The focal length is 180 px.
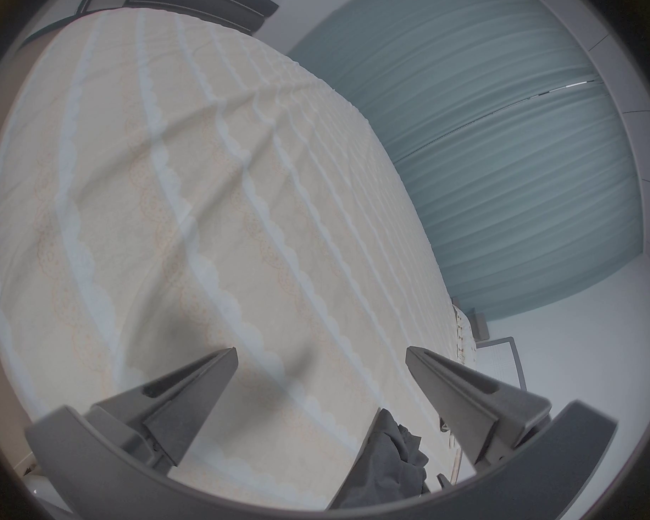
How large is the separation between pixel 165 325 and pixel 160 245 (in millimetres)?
50

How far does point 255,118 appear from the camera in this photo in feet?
0.63

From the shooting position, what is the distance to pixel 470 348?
3.011ft

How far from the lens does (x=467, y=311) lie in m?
1.53

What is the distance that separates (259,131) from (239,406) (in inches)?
10.76

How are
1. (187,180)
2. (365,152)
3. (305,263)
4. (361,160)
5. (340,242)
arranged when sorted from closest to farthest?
(187,180) → (305,263) → (340,242) → (361,160) → (365,152)

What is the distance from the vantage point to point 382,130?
127.8cm

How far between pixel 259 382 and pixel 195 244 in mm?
108

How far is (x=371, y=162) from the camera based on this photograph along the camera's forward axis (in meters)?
0.58

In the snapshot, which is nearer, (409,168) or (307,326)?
(307,326)

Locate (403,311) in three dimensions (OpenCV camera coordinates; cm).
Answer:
(16.2, 10.6, 35.8)

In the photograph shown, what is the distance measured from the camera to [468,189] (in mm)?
1151

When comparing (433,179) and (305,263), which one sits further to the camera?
(433,179)

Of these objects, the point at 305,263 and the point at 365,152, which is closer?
the point at 305,263

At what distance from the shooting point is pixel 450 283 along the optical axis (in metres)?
1.50

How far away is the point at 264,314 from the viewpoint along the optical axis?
138mm

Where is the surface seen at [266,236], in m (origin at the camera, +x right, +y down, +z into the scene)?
(-0.054, -0.022, 0.163)

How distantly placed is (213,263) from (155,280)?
0.04 metres

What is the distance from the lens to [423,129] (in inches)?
44.54

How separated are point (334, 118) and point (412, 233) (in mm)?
510

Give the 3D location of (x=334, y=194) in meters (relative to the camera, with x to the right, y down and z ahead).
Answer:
(0.016, -0.105, 0.286)

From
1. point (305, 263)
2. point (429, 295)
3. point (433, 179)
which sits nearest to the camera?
point (305, 263)

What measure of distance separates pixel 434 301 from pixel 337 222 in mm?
630
